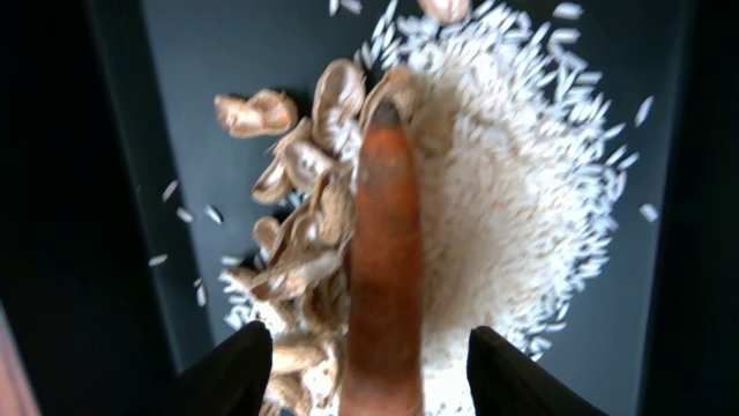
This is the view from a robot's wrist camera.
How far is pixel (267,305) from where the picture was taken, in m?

0.121 metres

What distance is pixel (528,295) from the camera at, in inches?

4.7 inches

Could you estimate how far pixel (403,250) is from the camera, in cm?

9.3 centimetres

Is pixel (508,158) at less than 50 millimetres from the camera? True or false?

False

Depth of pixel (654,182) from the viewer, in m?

0.109 metres

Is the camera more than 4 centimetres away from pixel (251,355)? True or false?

True

